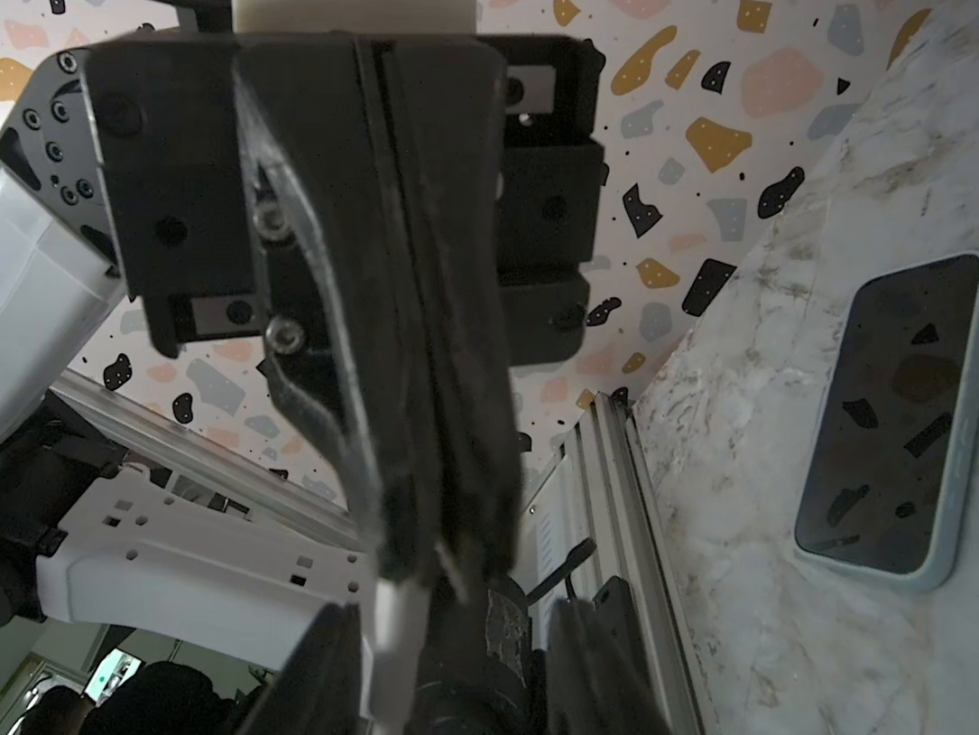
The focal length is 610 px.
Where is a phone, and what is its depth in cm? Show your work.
Location: (893, 451)
Edges: (868, 578), (923, 265)
Apparent size = sqrt((923 - 868)^2 + (578 - 265)^2) = 318 px
Physical size: about 14.7 cm
Distance = focal length * physical size / apparent size = 610 * 14.7 / 318 = 28.2 cm
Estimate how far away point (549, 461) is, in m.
0.670
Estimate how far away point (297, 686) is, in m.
0.074
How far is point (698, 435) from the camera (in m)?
0.439
